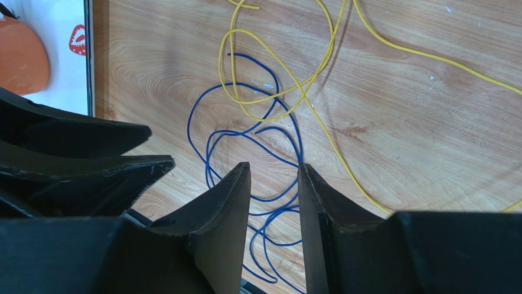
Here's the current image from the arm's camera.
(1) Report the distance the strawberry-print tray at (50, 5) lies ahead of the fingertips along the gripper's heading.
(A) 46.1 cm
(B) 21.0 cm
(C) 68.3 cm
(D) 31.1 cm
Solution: (B)
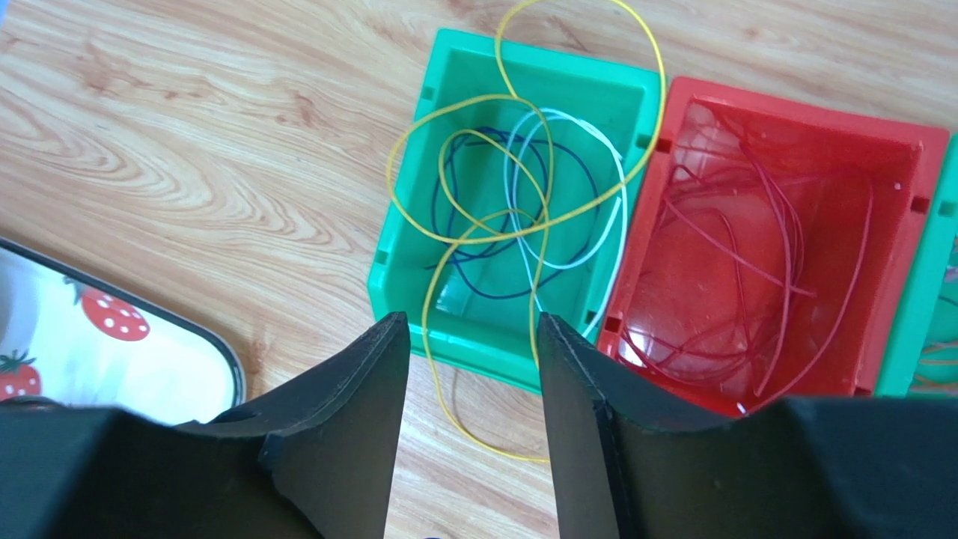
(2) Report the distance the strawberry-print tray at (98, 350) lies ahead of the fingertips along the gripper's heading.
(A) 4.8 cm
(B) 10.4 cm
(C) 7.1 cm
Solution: (B)
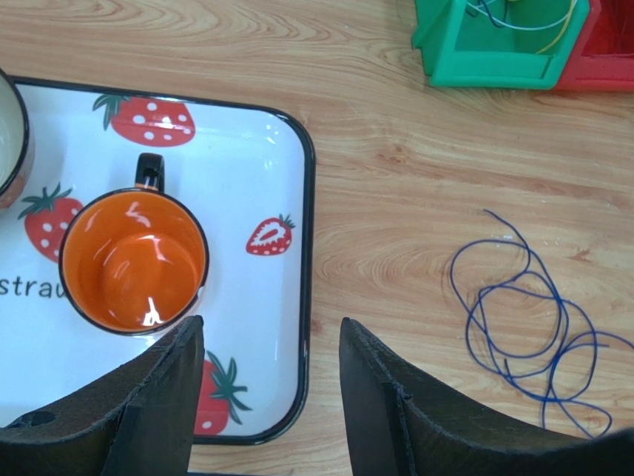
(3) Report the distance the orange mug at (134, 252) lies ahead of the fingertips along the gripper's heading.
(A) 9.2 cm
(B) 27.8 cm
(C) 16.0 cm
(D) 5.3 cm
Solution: (C)
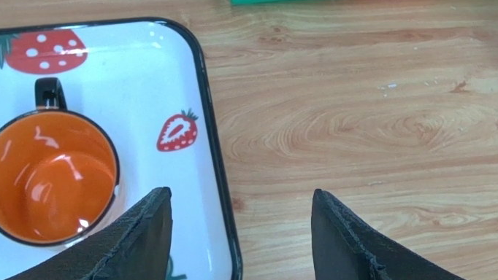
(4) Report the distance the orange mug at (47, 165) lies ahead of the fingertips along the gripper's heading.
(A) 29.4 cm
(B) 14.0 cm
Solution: (B)
